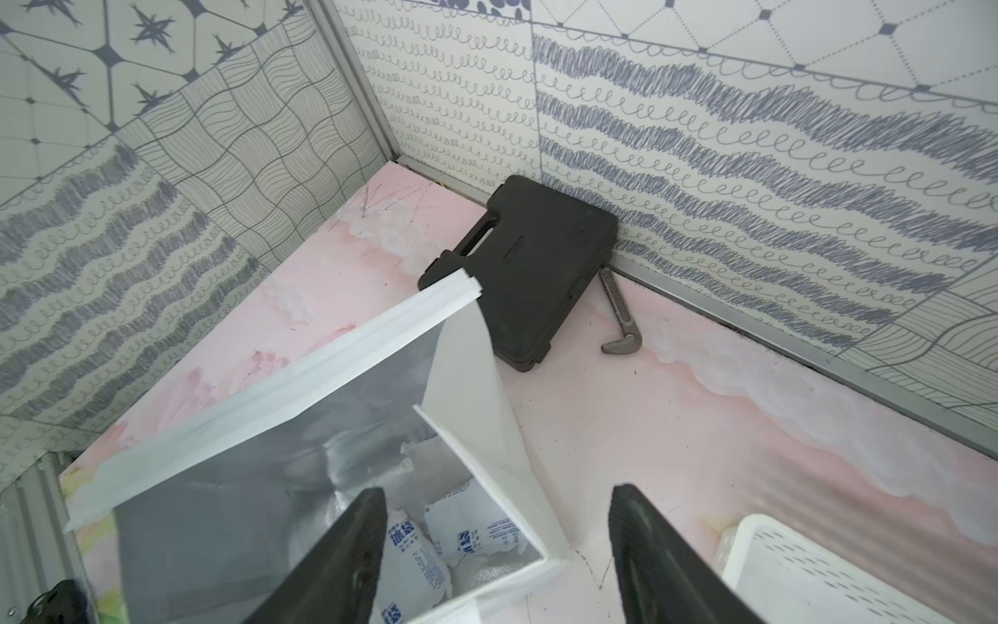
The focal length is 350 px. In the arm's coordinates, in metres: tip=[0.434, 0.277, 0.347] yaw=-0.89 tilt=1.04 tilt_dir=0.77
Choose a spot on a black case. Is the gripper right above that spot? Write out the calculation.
Black case: at (546, 248)
Going straight down, the gripper lands at: (541, 536)
Error right in the picture ≈ 0.028 m
Error up in the picture ≈ 0.303 m
Picture right, in the arm's axes = (cos(yaw), sin(yaw)) = (cos(-0.89), sin(-0.89)) = (0.629, -0.777)
Picture up, in the arm's axes = (-sin(yaw), cos(yaw)) = (0.777, 0.629)
Move = error right × picture right + error up × picture up = 0.028 × (0.629, -0.777) + 0.303 × (0.777, 0.629) = (0.253, 0.169) m
Target = tip + move = (0.434, 0.277) + (0.253, 0.169) = (0.687, 0.446) m
Length of the move = √(0.253² + 0.169²) = 0.304 m
Lined up (within 0.02 m)? 0.304 ≥ 0.02, so no
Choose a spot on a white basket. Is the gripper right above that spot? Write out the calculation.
White basket: at (795, 581)
Going straight down, the gripper lands at: (541, 536)
Error right in the picture ≈ 0.225 m
Error up in the picture ≈ -0.030 m
Picture right, in the arm's axes = (cos(yaw), sin(yaw)) = (cos(-0.89), sin(-0.89)) = (0.629, -0.777)
Picture up, in the arm's axes = (-sin(yaw), cos(yaw)) = (0.777, 0.629)
Move = error right × picture right + error up × picture up = 0.225 × (0.629, -0.777) + (-0.030) × (0.777, 0.629) = (0.118, -0.194) m
Target = tip + move = (0.434, 0.277) + (0.118, -0.194) = (0.552, 0.083) m
Length of the move = √(0.118² + (-0.194)²) = 0.227 m
Lined up (within 0.02 m)? 0.227 ≥ 0.02, so no
